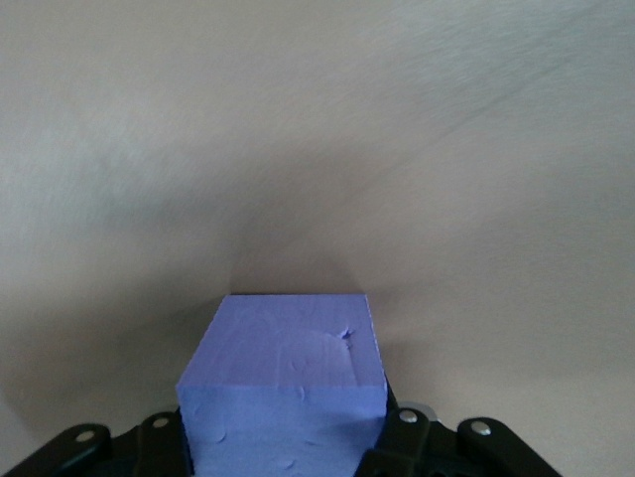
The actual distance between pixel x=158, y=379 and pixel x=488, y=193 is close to 6.6 inches.
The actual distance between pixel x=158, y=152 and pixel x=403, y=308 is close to 4.6 inches.
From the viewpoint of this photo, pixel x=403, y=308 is 6.3 inches away.
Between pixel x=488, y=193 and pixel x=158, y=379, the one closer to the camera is pixel x=488, y=193.
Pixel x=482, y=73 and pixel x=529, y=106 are 0.8 inches apart.
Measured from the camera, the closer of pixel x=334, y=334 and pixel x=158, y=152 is pixel x=334, y=334.
